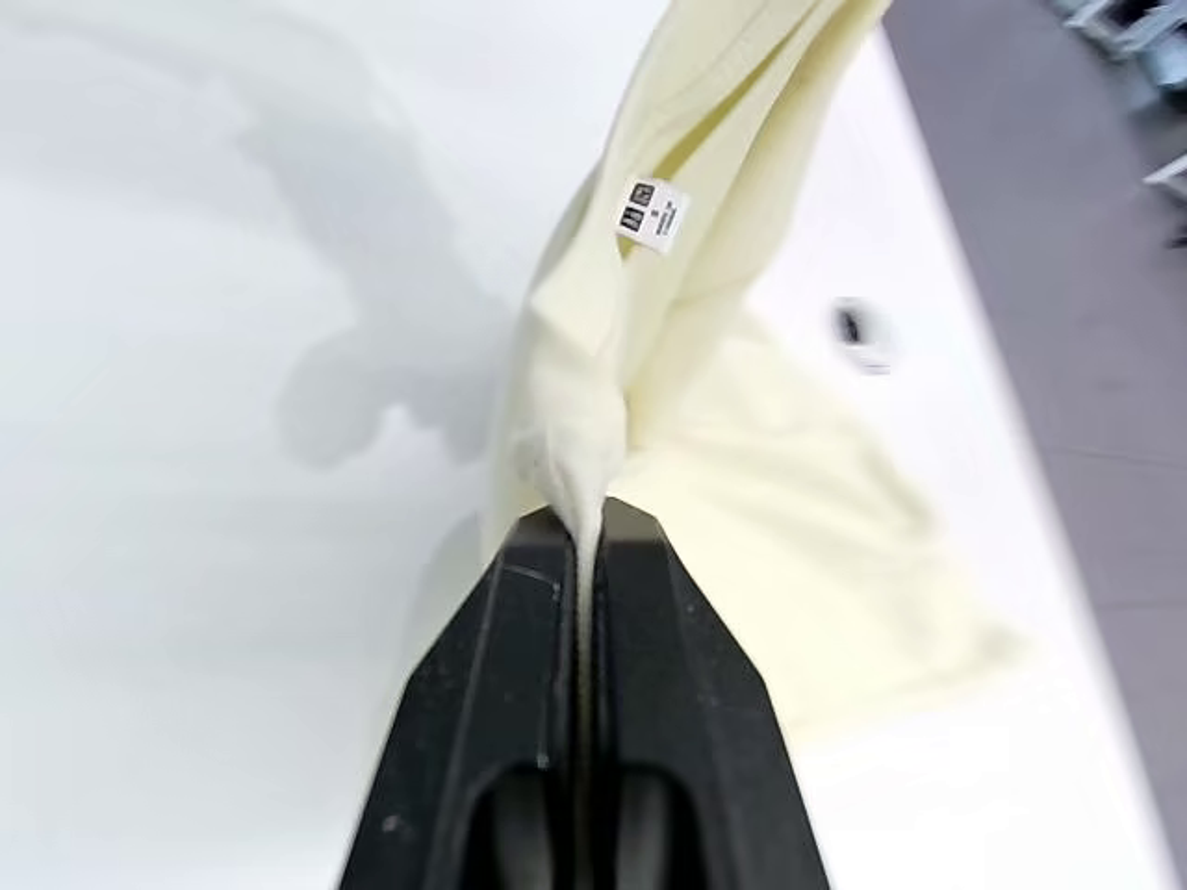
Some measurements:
Judging by eye, the small label located at (650,212) is 13 cm from the camera.
